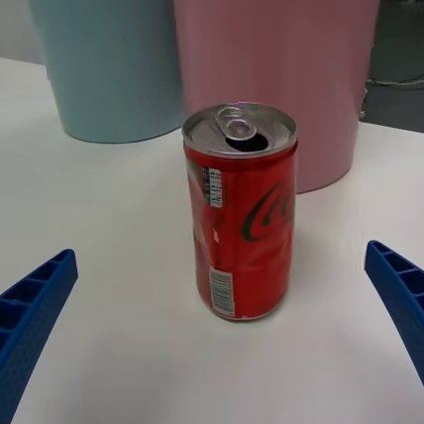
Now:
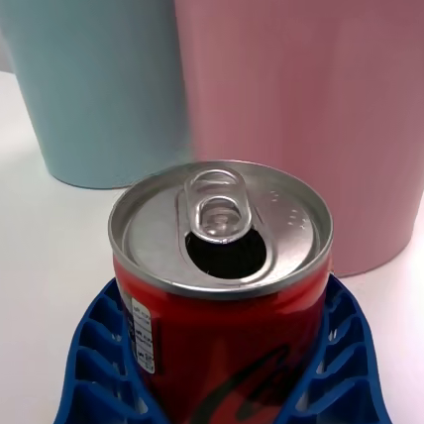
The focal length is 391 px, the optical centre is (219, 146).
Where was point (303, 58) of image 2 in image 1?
[260, 26]
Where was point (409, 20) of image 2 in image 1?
[328, 0]
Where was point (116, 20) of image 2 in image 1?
[126, 6]
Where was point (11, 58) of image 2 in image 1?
[40, 37]
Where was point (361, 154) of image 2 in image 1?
[302, 94]
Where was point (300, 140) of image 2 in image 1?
[260, 84]
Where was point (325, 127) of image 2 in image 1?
[277, 74]
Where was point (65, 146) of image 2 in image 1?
[83, 107]
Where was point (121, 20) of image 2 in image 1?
[130, 6]
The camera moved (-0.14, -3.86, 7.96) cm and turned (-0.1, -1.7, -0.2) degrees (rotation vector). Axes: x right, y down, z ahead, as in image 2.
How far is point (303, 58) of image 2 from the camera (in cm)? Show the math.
Match in image 1: (260, 26)
Lens distortion: small
Corrected for the turn = (260, 26) rotated by (0.1, 1.7, 0.2) degrees = (272, 25)
Disparity in y = 25 - 58 = -33 px
Pixels from centre = 25 - 146 = -121 px
Depth = (focal length * move down - pixels from centre * move ahead) / disparity = (391 * (-3.86) - (-121) * 7.96) / (-33) = (-1509.26 - (-963.16)) / (-33) = -546.1 / (-33) = 16.5 cm
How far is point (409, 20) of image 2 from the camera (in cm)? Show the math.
Match in image 1: (328, 0)
Lens distortion: small
Corrected for the turn = (328, 0) rotated by (0.1, 1.7, 0.2) degrees = (341, -2)
Disparity in x = 341 - 409 = -68 px
Pixels from centre = 341 - 219 = 122 px
Depth = (focal length * move right - pixels from centre * move ahead) / disparity = (391 * (-0.14) - 122 * 7.96) / (-68) = (-54.74 - 971.12) / (-68) = -1025.86 / (-68) = 15.1 cm
